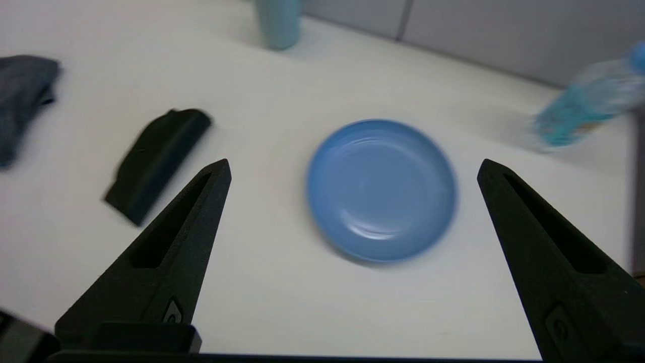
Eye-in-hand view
The distance between the camera and the blue plate at [381, 188] comes out to 460 millimetres.
The breadth of the blue plate at [381, 188] is about 205 millimetres.
